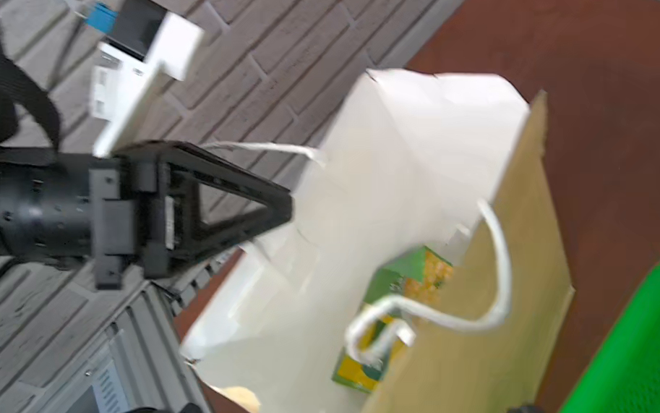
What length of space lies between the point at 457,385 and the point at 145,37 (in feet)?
0.853

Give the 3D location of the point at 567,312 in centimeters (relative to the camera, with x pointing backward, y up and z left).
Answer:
(-45.0, -9.0, -22.0)

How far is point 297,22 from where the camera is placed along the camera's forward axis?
70.0cm

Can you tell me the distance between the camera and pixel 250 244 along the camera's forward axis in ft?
1.022

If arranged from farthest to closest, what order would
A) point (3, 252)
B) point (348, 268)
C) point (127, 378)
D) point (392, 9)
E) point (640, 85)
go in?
point (392, 9), point (127, 378), point (640, 85), point (348, 268), point (3, 252)

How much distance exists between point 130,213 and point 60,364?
0.593m

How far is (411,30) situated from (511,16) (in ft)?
0.597

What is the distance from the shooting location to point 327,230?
365 millimetres

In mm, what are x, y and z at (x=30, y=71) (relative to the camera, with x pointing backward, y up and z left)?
(-555, 144, 337)

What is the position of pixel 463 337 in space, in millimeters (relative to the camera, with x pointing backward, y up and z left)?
(-283, -69, -77)

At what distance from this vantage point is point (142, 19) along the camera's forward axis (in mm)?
267

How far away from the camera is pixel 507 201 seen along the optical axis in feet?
0.911

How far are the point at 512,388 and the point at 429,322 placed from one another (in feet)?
0.557

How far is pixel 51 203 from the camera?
0.273 m

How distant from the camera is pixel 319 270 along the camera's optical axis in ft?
1.207

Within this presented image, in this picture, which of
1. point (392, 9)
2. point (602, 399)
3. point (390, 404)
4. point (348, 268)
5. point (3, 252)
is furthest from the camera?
point (392, 9)

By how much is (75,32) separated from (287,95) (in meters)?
0.297

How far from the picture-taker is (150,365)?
2.244 ft

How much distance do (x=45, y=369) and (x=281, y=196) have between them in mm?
611

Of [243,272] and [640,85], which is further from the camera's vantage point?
[640,85]

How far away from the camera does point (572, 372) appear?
42.6cm

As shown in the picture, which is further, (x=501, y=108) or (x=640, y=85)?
(x=640, y=85)
